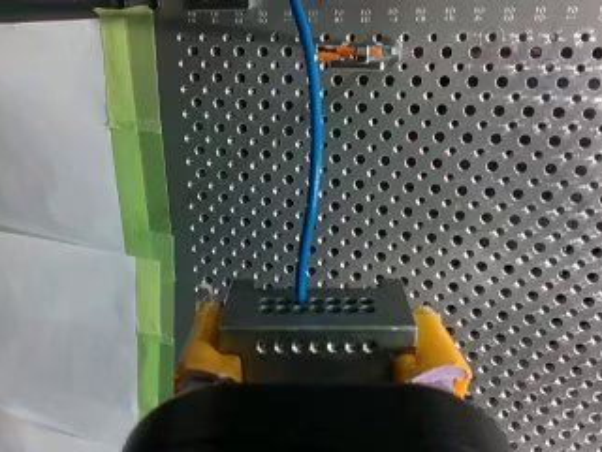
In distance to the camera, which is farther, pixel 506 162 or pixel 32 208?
pixel 32 208

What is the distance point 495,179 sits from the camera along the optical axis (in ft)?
1.396

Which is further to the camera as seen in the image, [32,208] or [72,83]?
[32,208]

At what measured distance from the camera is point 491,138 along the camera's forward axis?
42.1cm

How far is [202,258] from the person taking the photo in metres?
0.519

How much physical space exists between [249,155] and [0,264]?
31.4cm

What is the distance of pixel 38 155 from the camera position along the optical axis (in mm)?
541

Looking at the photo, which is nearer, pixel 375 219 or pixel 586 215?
pixel 586 215

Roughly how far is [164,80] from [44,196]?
18.0 cm

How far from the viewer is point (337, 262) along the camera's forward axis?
0.481 metres

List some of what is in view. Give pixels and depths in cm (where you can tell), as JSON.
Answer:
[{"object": "grey connector", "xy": [316, 321], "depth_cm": 12.6}, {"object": "blue cable", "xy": [313, 159]}]

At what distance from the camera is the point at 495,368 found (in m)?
0.468

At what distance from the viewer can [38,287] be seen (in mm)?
595

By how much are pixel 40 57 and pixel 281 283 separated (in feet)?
0.955

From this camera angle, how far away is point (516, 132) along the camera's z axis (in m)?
0.412

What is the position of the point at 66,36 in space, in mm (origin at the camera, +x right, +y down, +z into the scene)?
(-201, -162, 495)

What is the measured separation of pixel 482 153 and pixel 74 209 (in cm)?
37.5

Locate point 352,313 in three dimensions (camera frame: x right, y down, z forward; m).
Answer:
(0.012, 0.020, 0.128)
